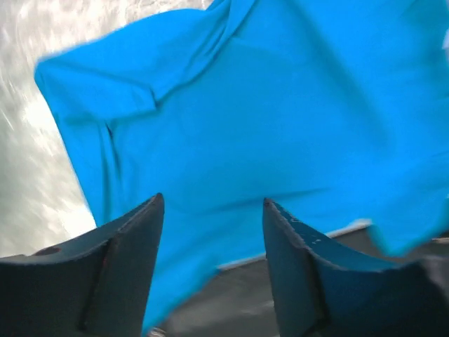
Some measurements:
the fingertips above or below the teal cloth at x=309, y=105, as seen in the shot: below
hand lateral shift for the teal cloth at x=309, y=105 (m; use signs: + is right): +0.113
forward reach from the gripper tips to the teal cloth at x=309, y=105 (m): 0.207
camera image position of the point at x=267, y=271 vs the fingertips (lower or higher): lower
